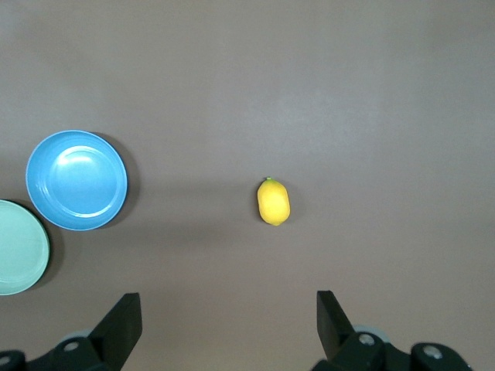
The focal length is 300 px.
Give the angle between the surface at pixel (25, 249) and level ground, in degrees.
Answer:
1
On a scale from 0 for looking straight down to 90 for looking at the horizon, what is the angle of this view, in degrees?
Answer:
7
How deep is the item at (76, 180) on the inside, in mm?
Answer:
17
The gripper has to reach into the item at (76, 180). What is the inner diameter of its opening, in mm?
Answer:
183
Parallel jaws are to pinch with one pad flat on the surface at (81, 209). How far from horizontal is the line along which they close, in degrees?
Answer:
86
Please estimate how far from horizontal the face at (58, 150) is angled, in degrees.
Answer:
18
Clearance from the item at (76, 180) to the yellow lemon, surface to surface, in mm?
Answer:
257
